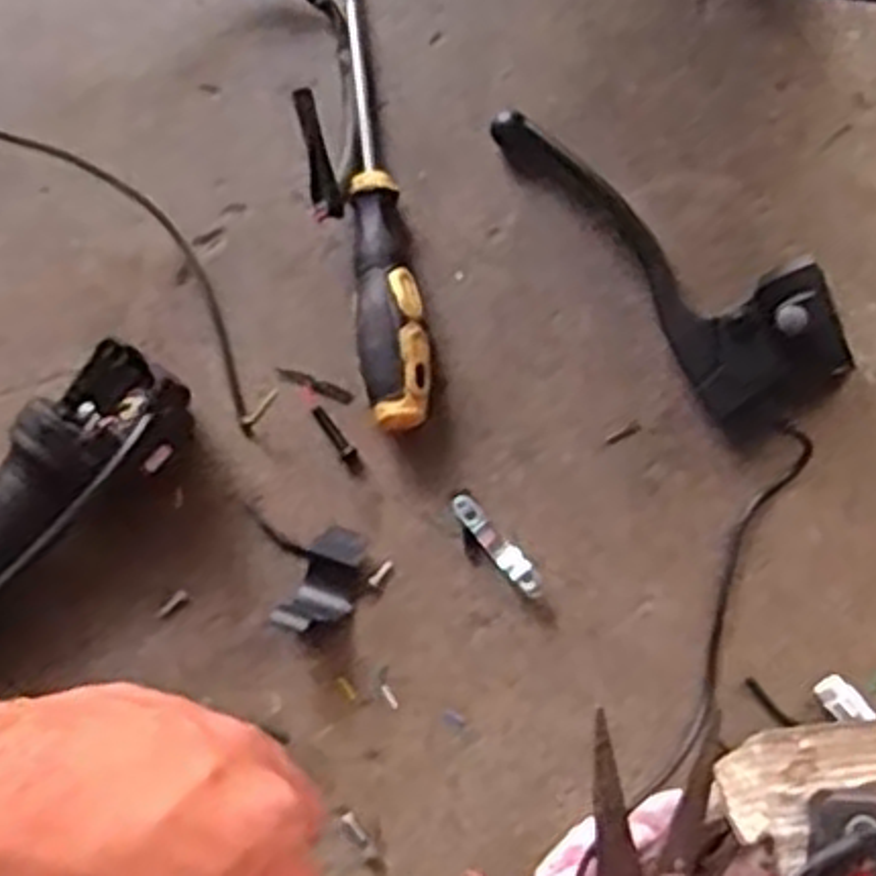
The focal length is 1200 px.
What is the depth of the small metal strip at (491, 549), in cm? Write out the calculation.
Edge pixels: (450, 502), (538, 599)
Real span: about 5.4 cm
Span in the image = sqrt((538 - 450)^2 + (599 - 502)^2) = 131 px
Depth = focal length * real span / span in the image = 1200 * 5.4 / 131 = 49.5 cm
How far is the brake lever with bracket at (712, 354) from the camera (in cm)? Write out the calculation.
Edge pixels: (500, 113), (755, 434)
Real span: about 17.2 cm
Span in the image = sqrt((755 - 500)^2 + (434 - 113)^2) = 410 px
Depth = focal length * real span / span in the image = 1200 * 17.2 / 410 = 50.3 cm
